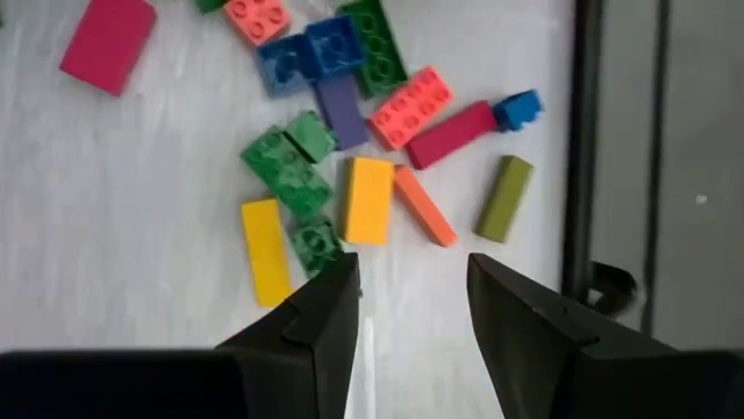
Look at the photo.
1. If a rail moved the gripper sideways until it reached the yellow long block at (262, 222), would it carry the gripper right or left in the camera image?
Left.
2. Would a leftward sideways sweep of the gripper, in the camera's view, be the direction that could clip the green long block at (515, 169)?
No.
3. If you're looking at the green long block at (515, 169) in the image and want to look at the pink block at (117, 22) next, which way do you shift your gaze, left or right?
Left.
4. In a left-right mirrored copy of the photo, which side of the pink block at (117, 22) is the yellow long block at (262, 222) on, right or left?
Left.
